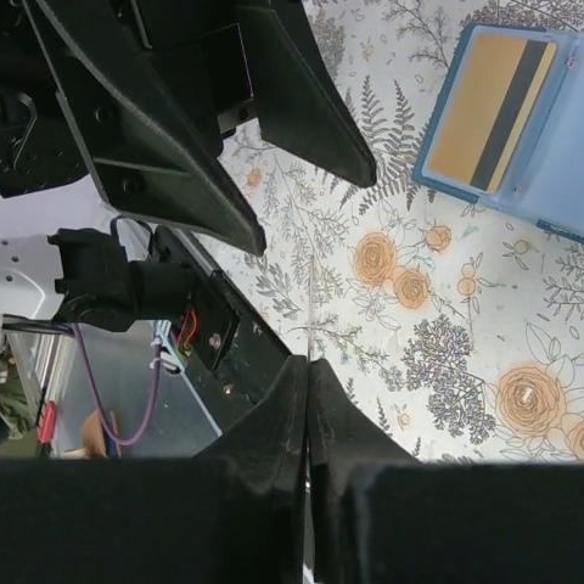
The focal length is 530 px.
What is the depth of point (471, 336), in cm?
32.7
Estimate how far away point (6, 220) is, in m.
0.726
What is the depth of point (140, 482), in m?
0.032
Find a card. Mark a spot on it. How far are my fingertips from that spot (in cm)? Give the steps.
Where the fingertips would meet: pixel (309, 362), depth ≈ 14.9 cm
Card: pixel (506, 61), depth ≈ 30.2 cm
Forward = object depth - fingertip depth = 30.2 - 14.9 = 15.3 cm
Right of the fingertips ≈ 11.3 cm
Down from the fingertips ≈ -15.5 cm
Total distance = √(forward² + right² + down²) = √(15.3² + 11.3² + (-15.5)²) = 24.5 cm
